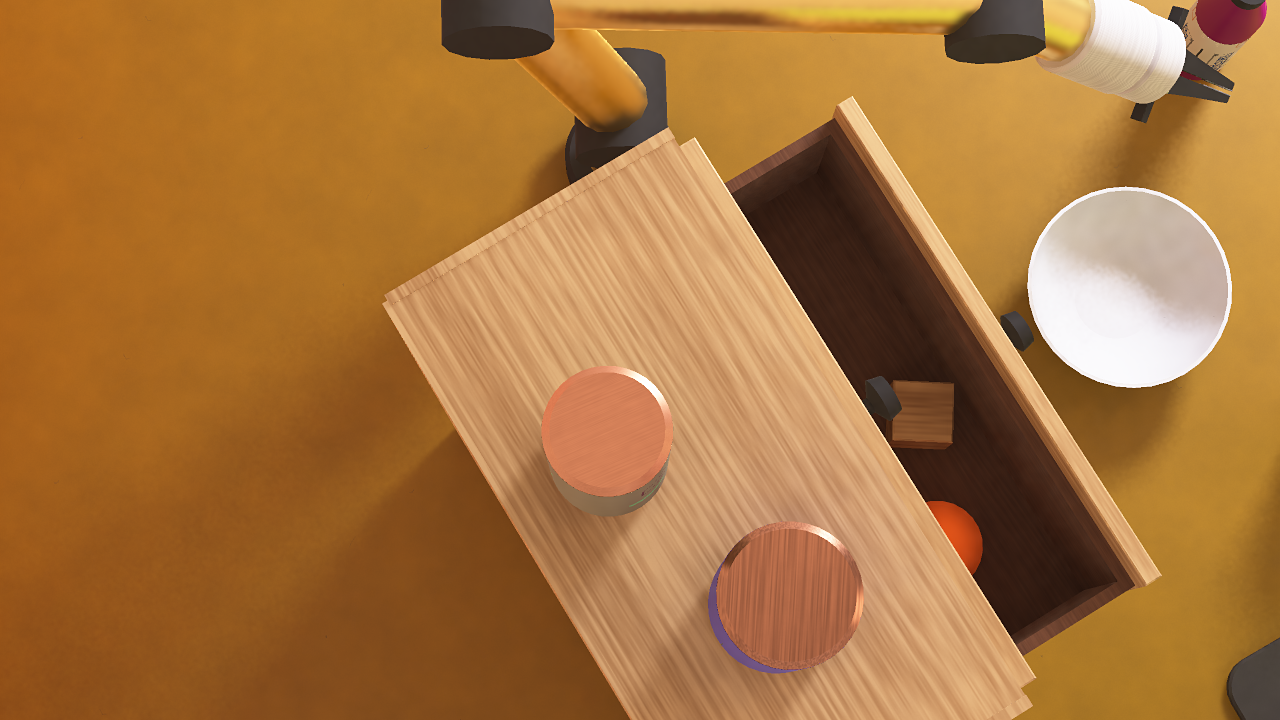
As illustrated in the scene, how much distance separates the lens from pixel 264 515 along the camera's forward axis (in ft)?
5.780

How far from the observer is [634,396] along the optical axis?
1.089 metres

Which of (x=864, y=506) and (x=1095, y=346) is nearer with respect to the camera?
(x=864, y=506)

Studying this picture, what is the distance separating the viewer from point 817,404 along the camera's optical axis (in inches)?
47.72

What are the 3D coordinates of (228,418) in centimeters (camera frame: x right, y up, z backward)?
(-33.5, -4.8, -177.4)

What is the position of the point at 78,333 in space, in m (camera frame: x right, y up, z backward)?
(-0.460, 0.022, -1.784)

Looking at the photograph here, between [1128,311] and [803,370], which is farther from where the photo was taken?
[1128,311]

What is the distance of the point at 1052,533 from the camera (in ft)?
4.799

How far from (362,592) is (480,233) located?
1.015 feet

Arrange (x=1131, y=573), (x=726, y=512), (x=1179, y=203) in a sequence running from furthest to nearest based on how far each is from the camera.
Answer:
1. (x=1179, y=203)
2. (x=1131, y=573)
3. (x=726, y=512)

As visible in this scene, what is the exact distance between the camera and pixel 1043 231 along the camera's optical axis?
174.6cm

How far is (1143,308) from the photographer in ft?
5.876

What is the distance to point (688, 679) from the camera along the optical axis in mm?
1187

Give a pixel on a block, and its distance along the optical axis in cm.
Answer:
(922, 415), 144.8 cm

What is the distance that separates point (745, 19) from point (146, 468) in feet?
2.178

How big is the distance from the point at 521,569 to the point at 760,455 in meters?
0.585

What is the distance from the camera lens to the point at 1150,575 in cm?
134.6

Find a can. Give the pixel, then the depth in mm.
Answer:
[786, 598], 1085 mm

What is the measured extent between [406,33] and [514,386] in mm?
691
